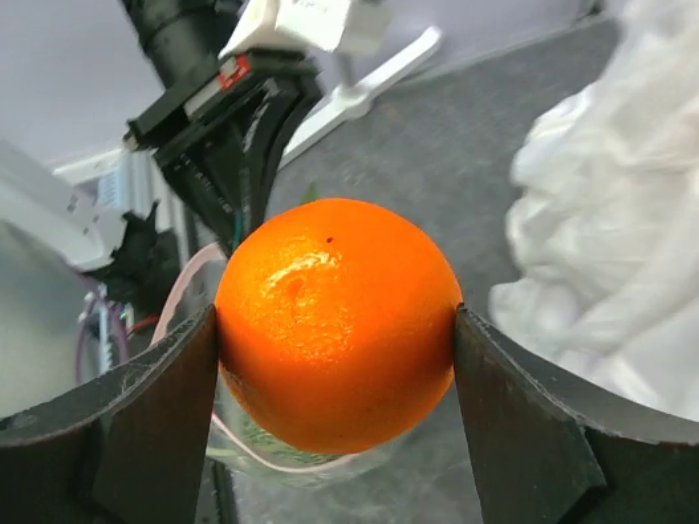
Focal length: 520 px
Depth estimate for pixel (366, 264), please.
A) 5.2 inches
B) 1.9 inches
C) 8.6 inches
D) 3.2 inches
A

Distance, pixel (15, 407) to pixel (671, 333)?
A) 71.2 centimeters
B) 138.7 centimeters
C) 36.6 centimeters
A

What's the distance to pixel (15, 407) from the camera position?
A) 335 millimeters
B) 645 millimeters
B

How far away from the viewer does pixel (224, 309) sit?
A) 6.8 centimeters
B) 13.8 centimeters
B

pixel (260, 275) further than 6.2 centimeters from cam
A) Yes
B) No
A

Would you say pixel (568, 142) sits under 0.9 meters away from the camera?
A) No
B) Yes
B

